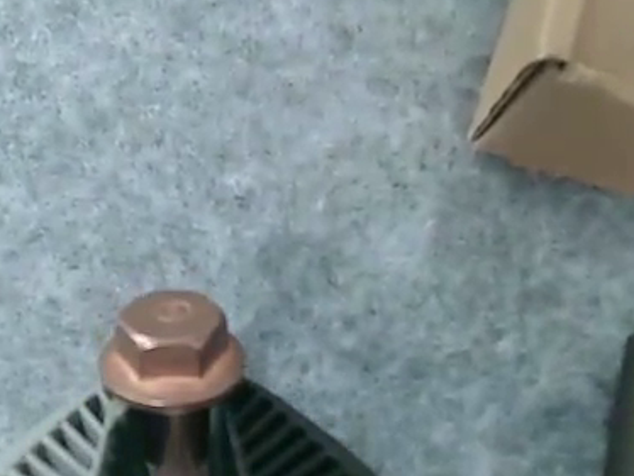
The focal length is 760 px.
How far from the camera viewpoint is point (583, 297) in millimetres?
180

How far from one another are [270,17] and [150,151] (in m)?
0.045

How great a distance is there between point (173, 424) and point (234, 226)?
0.073m

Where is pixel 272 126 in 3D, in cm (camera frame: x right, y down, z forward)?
(-1.1, -2.7, 18.7)

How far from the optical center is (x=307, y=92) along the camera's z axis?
0.623 ft

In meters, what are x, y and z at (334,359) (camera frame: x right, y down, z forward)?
(0.004, 0.028, 0.173)

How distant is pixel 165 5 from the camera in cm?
19.4

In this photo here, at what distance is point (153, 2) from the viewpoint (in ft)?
0.635

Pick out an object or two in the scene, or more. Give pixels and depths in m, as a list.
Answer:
- bolt (173, 356): 0.112 m

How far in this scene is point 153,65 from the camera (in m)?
0.189

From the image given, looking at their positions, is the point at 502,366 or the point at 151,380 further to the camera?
the point at 502,366

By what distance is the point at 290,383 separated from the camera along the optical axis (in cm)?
17.1

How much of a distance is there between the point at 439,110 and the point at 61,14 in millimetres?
95

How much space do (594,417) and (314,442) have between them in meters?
0.091

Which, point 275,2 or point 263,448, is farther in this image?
point 275,2

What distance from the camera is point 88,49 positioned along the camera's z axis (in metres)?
0.188

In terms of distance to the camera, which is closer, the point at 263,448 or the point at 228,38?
the point at 263,448

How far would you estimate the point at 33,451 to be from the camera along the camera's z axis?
0.329 ft
